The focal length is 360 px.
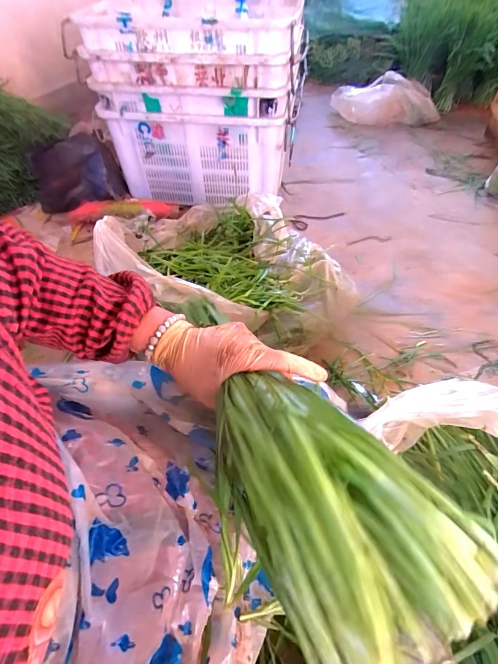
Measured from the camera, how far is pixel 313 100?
2.059 m

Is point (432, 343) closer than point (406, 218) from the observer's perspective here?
Yes

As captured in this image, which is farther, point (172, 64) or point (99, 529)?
point (172, 64)

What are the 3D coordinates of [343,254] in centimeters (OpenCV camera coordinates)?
(33.5, -27.4, 127.1)

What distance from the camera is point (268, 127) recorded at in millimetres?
1163

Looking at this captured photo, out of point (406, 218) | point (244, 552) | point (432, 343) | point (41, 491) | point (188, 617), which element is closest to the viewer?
point (41, 491)

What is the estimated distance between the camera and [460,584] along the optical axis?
0.786 feet

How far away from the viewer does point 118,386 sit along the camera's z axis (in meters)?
0.424

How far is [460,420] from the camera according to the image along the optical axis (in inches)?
19.98

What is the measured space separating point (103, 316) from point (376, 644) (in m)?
0.329

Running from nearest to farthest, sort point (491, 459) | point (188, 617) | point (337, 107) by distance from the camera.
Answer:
point (188, 617) < point (491, 459) < point (337, 107)

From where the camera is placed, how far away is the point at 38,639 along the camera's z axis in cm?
19.2

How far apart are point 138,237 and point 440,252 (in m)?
0.967

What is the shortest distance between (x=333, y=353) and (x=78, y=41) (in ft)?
4.136

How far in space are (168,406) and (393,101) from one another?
2.094 meters

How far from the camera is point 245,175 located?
1.341 meters

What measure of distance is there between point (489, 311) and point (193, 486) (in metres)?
1.076

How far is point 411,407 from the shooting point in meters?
0.488

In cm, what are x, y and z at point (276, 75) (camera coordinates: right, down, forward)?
(8.3, -76.6, 106.4)

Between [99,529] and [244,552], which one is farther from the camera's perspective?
[244,552]

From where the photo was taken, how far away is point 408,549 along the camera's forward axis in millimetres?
252

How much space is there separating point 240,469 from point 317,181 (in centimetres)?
148.7

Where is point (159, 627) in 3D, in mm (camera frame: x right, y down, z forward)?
(-79, 259, 313)
